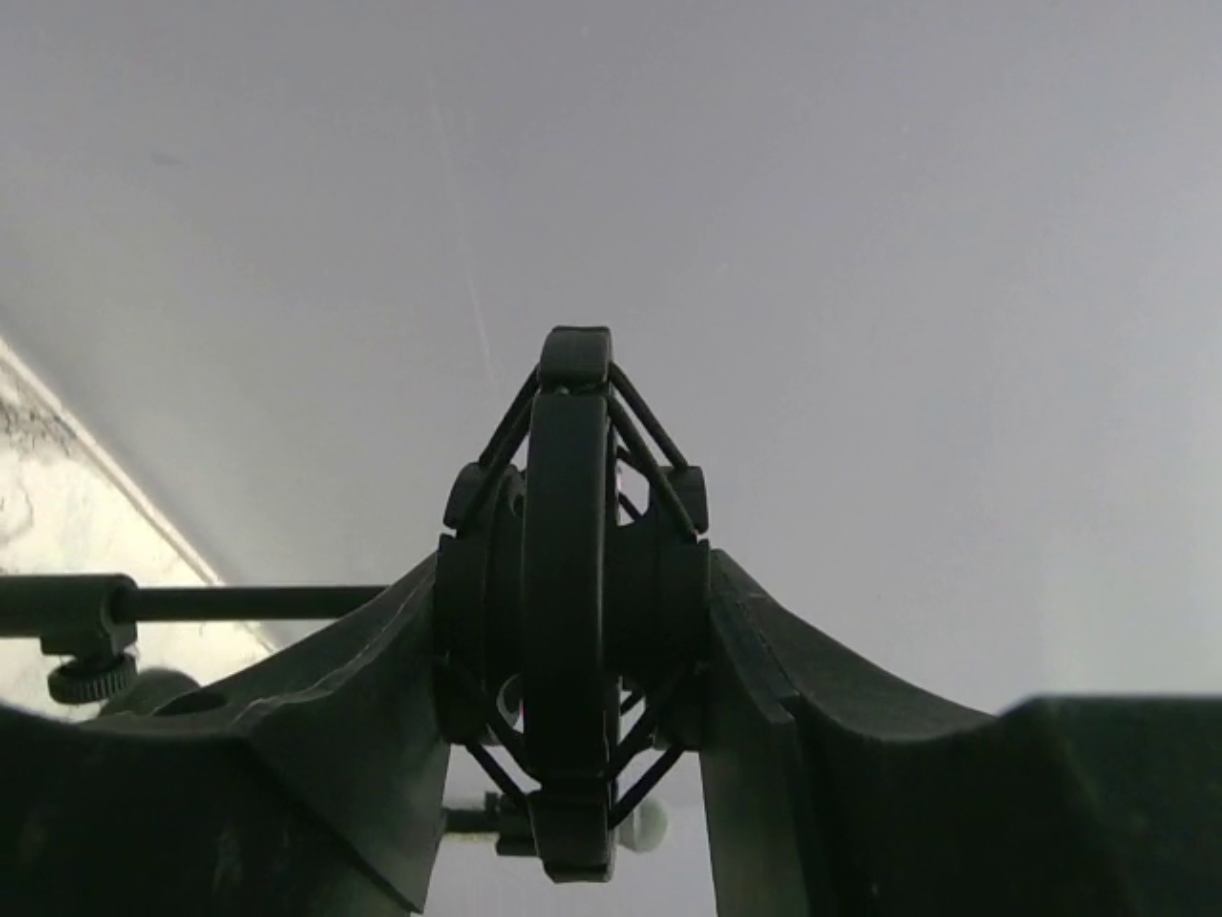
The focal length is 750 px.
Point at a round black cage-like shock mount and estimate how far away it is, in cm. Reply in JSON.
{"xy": [569, 597], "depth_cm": 10.4}
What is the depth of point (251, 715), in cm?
6.1
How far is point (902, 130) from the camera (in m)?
0.273
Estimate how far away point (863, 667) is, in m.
0.084
